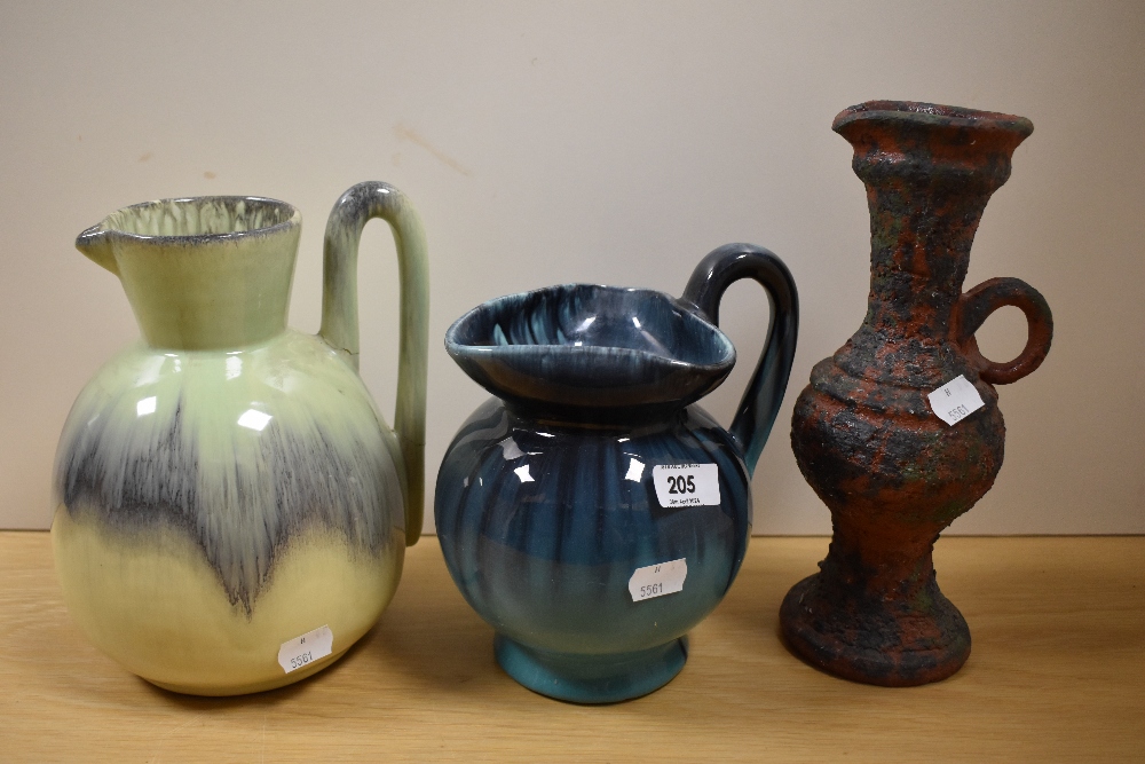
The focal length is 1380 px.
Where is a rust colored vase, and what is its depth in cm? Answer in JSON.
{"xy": [890, 399], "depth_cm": 68.8}
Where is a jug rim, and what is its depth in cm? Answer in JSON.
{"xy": [592, 361], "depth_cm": 62.5}
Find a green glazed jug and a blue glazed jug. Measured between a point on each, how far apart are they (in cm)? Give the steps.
Green glazed jug: pixel (241, 447), depth ~ 64.8 cm
Blue glazed jug: pixel (607, 474), depth ~ 64.7 cm
Gap in the image plane ~ 17.3 cm
Depth gap = 64.8 - 64.7 = 0.1 cm
Total distance = sqrt(gap in the image plane**2 + depth gap**2) = sqrt(17.3**2 + 0.1**2) = 17.3 cm
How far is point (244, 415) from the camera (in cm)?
65.3
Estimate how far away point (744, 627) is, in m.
0.784
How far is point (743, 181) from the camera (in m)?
0.829
